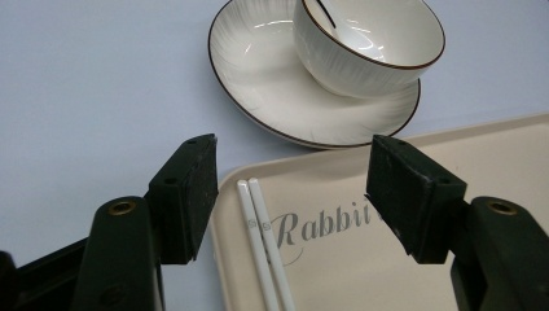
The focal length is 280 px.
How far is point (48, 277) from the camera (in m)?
0.063
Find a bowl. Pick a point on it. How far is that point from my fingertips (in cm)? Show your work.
Where the fingertips would meet: at (286, 143), depth: about 10.8 cm
Bowl: at (367, 70), depth: about 18.4 cm
Forward = object depth - fingertip depth = 18.4 - 10.8 = 7.6 cm
Right of the fingertips: about 5.6 cm
Down from the fingertips: about -5.1 cm
Total distance = sqrt(forward^2 + right^2 + down^2) = sqrt(7.6^2 + 5.6^2 + (-5.1)^2) = 10.7 cm
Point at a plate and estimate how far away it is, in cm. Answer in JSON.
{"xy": [325, 119], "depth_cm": 23.4}
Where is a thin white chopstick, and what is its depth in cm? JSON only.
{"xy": [258, 200], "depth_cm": 19.1}
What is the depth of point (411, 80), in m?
0.200
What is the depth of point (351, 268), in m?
0.186
